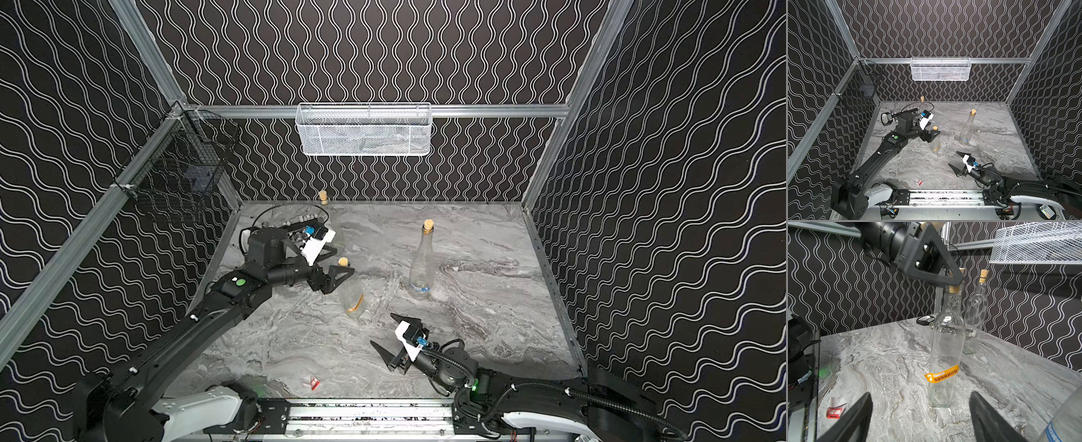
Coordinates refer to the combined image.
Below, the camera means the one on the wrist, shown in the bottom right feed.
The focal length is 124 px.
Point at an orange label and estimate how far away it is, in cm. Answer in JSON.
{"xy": [942, 374], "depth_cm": 22.5}
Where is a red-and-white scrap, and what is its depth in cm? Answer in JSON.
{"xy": [836, 409], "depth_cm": 26.9}
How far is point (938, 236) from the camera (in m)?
0.16
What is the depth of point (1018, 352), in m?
0.51
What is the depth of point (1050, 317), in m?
0.49
